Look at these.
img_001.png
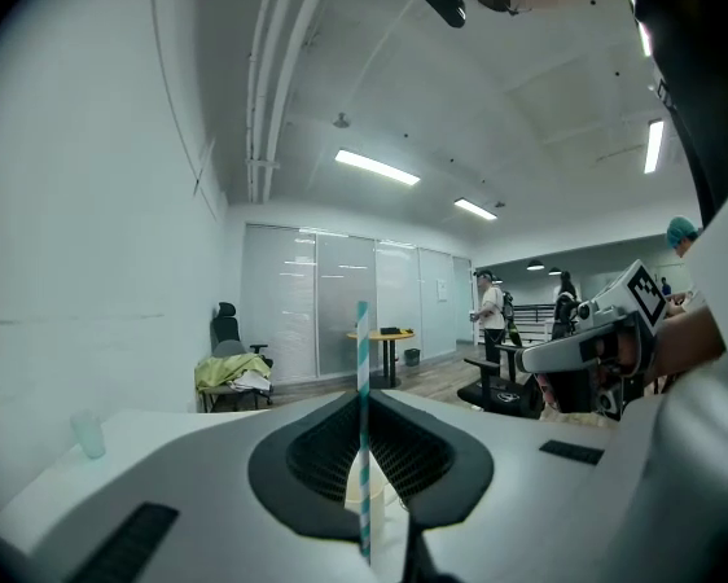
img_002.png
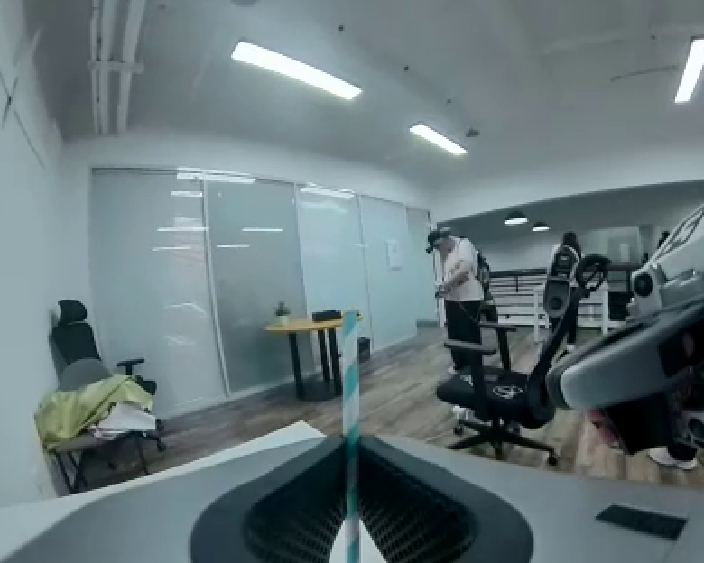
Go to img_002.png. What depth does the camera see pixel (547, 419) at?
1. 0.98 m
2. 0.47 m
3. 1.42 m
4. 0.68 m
1.
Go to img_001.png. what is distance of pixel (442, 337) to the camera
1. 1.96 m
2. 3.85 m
2.
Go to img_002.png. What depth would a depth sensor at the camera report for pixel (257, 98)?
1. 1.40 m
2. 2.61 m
2.
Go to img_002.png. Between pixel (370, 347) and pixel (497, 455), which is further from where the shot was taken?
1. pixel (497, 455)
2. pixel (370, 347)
2.
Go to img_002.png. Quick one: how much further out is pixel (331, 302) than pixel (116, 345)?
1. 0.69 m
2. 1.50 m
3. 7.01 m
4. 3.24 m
2.
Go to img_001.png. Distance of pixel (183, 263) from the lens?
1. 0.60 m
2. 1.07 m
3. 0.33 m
2.
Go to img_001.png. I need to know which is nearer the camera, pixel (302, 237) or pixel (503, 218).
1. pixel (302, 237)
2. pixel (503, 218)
1.
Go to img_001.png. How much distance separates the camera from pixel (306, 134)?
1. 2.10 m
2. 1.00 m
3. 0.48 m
1.
